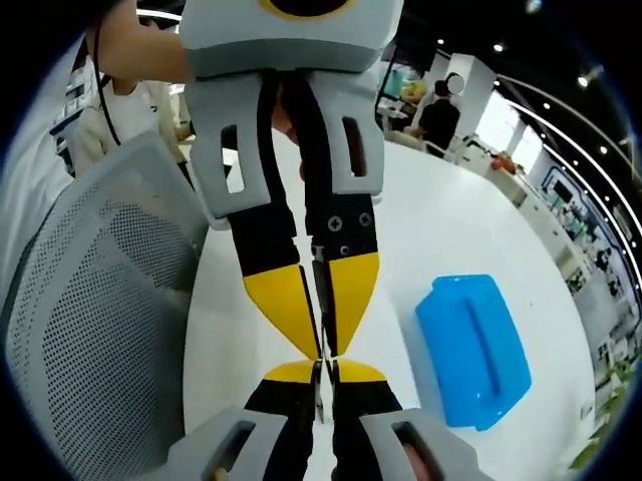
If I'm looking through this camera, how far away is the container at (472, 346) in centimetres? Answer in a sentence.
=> From where the picture was taken, the container at (472, 346) is about 20.4 cm away.
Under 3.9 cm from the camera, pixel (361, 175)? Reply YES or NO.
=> NO
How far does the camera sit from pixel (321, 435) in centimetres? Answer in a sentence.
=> Measured from the camera, pixel (321, 435) is 12.9 cm away.
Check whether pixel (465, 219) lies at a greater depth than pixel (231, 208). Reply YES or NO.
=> YES
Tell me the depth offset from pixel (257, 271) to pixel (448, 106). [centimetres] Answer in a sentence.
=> Measured from the camera, pixel (448, 106) sits behind pixel (257, 271) by 126.4 cm.
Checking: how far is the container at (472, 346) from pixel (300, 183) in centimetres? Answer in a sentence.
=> The distance of the container at (472, 346) from pixel (300, 183) is about 36.5 cm.
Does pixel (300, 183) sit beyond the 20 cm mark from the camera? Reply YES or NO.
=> YES
